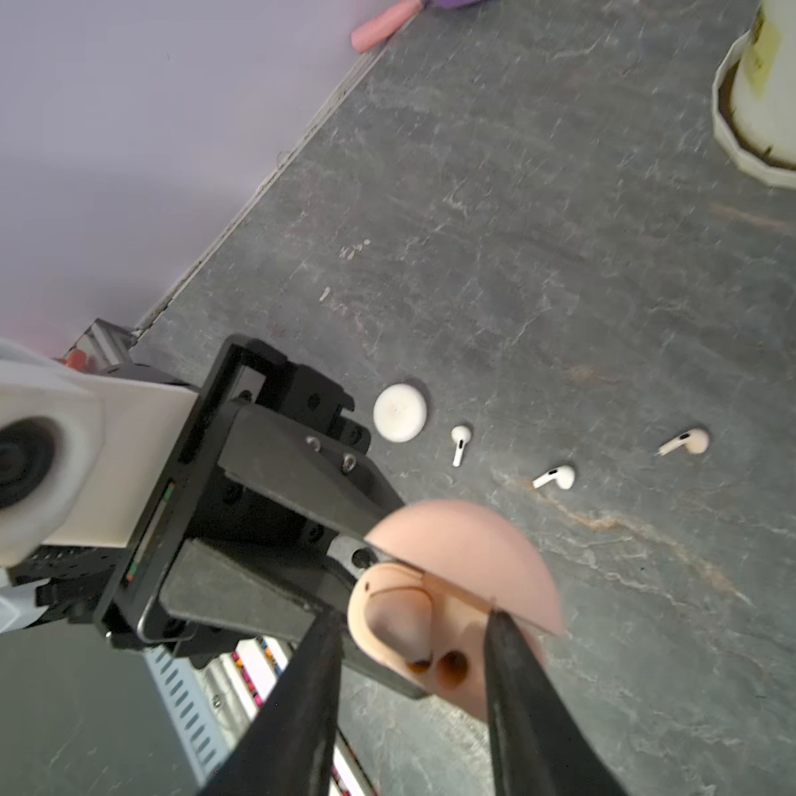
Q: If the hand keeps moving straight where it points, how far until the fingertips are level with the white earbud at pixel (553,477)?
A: Something like 0.224 metres.
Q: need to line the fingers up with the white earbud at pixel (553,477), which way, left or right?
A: The white earbud at pixel (553,477)? right.
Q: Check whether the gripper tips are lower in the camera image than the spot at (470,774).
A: No.
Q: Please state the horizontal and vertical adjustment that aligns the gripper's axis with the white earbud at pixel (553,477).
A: You'd move 0.117 metres to the right and 0.136 metres down.
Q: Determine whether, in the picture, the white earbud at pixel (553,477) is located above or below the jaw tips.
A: The white earbud at pixel (553,477) appears above the jaw tips in the picture.
